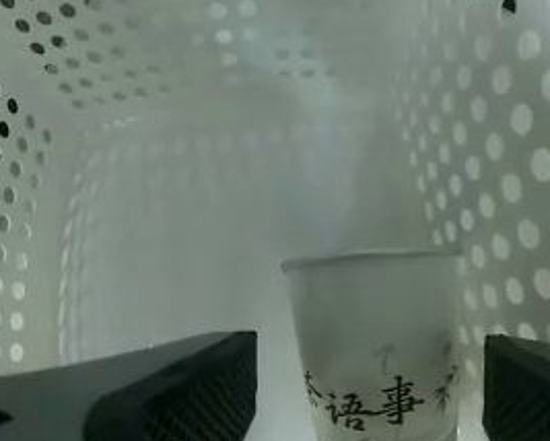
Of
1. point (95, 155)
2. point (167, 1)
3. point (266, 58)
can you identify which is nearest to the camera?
point (167, 1)

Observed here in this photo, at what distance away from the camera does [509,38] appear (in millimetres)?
68

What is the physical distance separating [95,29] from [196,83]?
0.213 feet

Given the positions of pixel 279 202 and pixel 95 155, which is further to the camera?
pixel 95 155

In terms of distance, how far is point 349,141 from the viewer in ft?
0.56

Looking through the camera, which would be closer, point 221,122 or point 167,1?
point 167,1

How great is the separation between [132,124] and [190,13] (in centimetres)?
8.5

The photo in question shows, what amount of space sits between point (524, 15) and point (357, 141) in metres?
0.11

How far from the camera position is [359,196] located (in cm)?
16.2

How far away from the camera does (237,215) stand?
0.570 ft

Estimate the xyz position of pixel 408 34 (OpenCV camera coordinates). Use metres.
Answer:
(0.066, -0.099, 0.135)

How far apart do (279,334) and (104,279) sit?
10.4cm

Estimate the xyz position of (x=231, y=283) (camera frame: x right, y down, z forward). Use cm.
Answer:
(-2.3, 3.2, 16.6)

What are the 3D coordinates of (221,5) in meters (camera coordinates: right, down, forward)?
(-0.032, -0.104, 0.137)

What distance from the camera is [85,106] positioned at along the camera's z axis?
0.631 ft

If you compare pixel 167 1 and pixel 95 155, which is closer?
pixel 167 1

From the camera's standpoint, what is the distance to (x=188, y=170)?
18.5 cm

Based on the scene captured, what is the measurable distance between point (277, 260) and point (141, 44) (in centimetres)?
13.7

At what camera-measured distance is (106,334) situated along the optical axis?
17.1cm

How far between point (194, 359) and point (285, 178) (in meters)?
0.12

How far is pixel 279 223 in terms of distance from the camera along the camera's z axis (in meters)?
0.17

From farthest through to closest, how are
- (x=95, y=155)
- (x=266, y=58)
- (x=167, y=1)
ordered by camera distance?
(x=95, y=155) > (x=266, y=58) > (x=167, y=1)

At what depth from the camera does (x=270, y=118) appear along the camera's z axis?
182 mm
